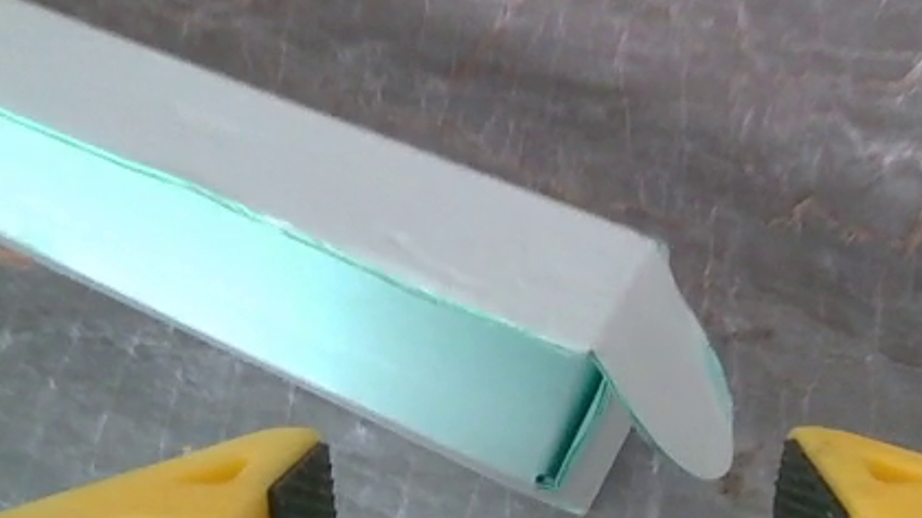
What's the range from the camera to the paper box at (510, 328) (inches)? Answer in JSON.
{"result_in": 4.0}
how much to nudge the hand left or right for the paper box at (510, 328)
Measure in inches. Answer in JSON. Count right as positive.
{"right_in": -0.2}
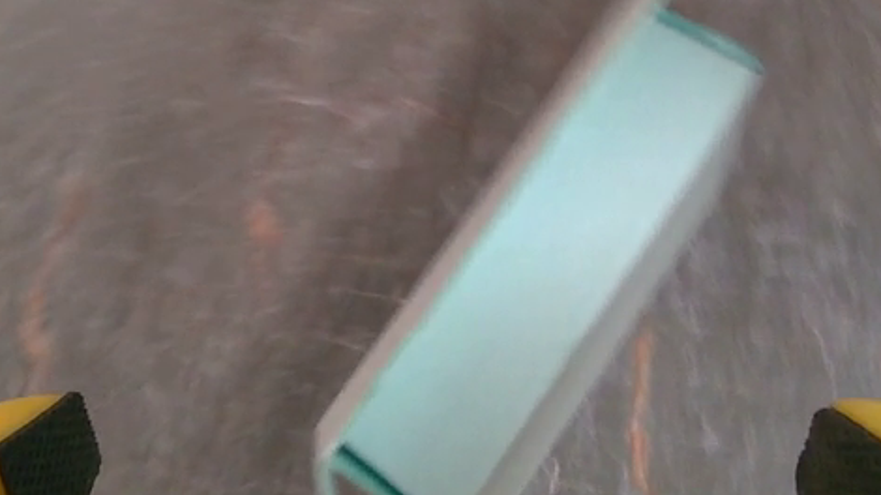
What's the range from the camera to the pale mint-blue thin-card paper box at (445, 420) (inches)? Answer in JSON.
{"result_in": 7.0}
